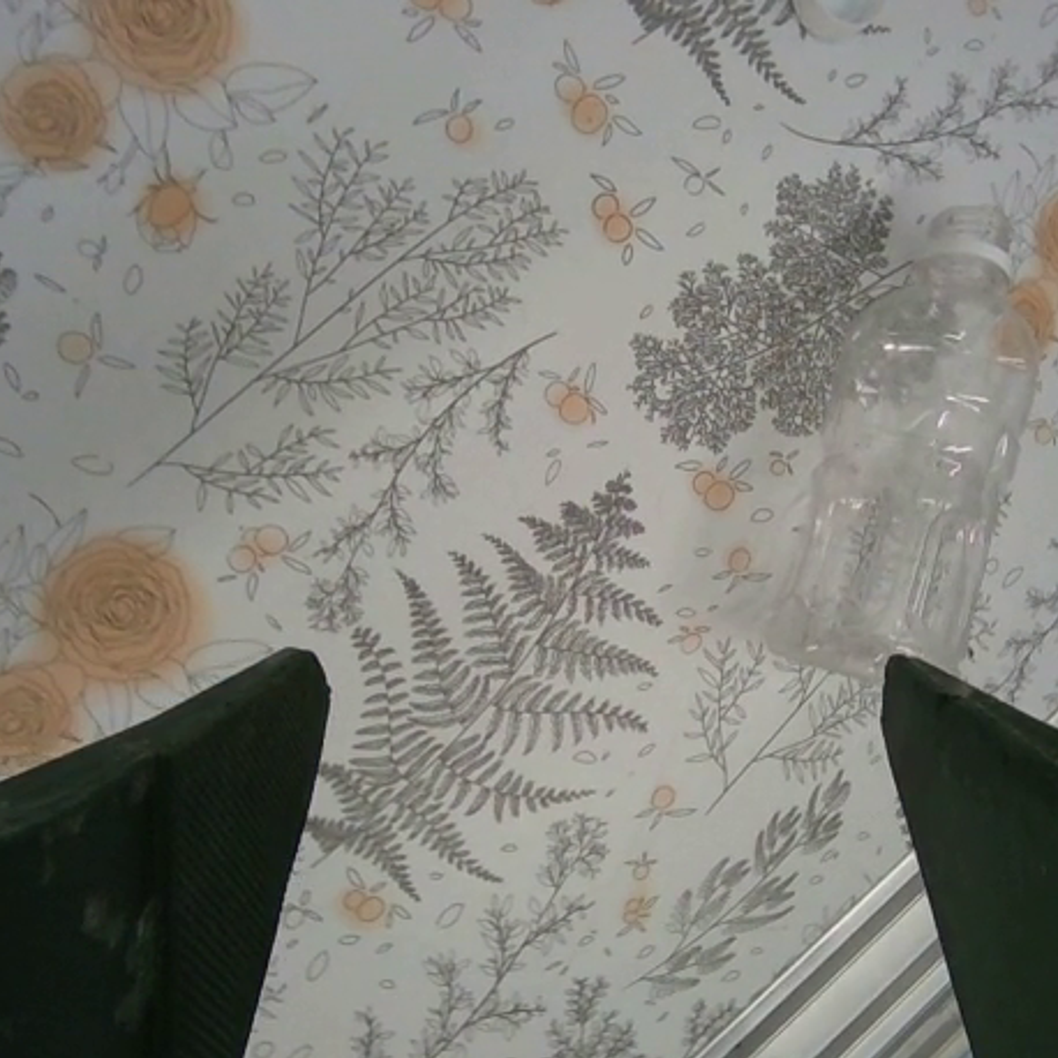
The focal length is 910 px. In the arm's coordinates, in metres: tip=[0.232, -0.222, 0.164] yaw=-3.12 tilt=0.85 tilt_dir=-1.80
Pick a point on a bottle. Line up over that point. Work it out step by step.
Bottle: at (936, 370)
Going straight down, the gripper lands at: (477, 589)
Gap right in the image ≈ 0.161 m
Gap up in the image ≈ 0.076 m
Image right, in the arm's axes = (cos(yaw), sin(yaw)) = (cos(-3.12), sin(-3.12)) = (-1.000, -0.022)
Image up, in the arm's axes = (-sin(yaw), cos(yaw)) = (0.022, -1.000)
Move = gap right · image right + gap up · image up = 0.161 · (-1.000, -0.022) + 0.076 · (0.022, -1.000) = (-0.159, -0.080) m
Goal = tip + move = (0.232, -0.222) + (-0.159, -0.080) = (0.073, -0.302) m
Length of the move = √((-0.159)² + (-0.080)²) = 0.178 m
Already lined up (within 0.02 m)? 0.178 ≥ 0.02, so no
